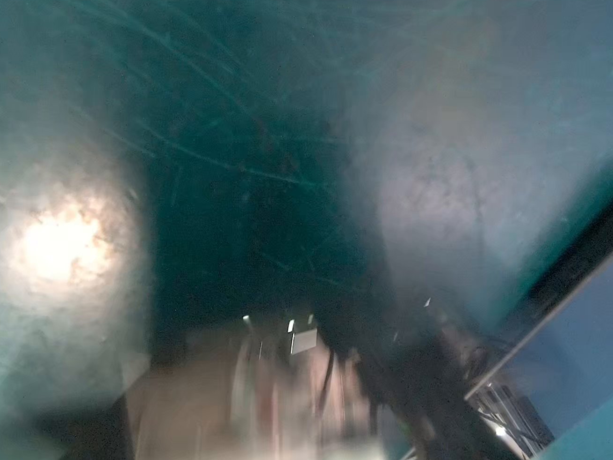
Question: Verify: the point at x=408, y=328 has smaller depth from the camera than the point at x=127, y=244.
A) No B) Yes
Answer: A

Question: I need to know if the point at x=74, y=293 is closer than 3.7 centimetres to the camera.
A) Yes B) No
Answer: B

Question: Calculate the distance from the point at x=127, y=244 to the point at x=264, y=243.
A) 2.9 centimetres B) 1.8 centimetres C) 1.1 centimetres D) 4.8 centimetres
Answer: A

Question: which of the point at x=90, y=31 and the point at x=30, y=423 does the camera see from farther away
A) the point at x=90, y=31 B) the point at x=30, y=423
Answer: B

